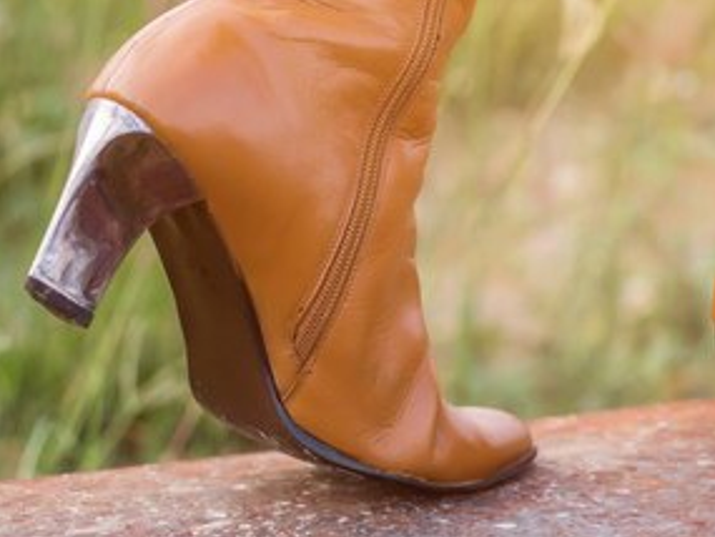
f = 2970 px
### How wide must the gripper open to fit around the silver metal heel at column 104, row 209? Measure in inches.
approx. 1.3 inches

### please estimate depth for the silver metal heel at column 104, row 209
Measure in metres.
approx. 1.113 metres

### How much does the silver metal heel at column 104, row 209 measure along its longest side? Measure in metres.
approx. 0.079 metres

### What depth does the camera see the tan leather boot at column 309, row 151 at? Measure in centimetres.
approx. 116.6 centimetres

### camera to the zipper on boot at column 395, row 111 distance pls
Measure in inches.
approx. 47.3 inches

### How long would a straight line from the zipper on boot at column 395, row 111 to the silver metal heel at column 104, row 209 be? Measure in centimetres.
approx. 13.9 centimetres

